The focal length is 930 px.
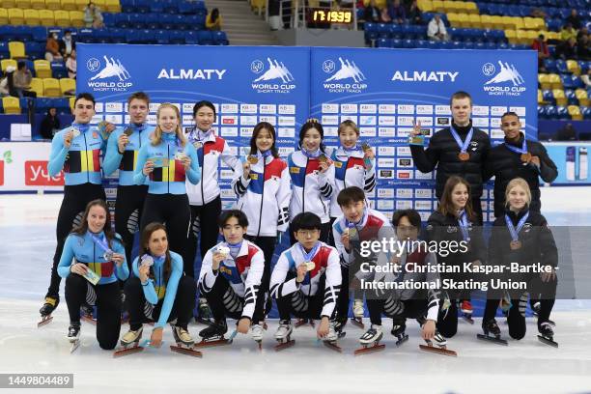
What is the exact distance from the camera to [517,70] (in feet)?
27.6

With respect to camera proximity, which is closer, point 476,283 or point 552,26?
point 476,283

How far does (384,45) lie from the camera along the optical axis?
83.8 ft

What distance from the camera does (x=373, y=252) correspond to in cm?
723

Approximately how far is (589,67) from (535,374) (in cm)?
2412

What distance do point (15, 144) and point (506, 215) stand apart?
13.3 m

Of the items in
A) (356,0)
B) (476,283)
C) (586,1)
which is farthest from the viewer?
(586,1)

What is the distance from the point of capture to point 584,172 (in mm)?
22688

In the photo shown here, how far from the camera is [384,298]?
6992 millimetres

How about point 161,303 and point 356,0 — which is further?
point 356,0

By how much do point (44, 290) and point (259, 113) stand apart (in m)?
2.94

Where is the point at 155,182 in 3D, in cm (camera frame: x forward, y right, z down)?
(755, -113, -11)

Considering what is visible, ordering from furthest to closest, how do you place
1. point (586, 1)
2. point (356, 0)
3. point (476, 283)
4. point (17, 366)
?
point (586, 1), point (356, 0), point (476, 283), point (17, 366)

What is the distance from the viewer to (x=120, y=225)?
7926mm

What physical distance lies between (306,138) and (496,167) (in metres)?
1.66

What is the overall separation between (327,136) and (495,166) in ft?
4.89

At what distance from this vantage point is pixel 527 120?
8.47 meters

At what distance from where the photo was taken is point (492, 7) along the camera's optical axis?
98.9ft

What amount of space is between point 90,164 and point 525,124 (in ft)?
12.7

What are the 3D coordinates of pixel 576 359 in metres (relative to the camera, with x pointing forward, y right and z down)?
(6.68, 2.01, 1.16)

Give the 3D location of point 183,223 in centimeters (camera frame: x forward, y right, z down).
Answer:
(761, -91, 22)

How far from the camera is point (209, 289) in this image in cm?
708
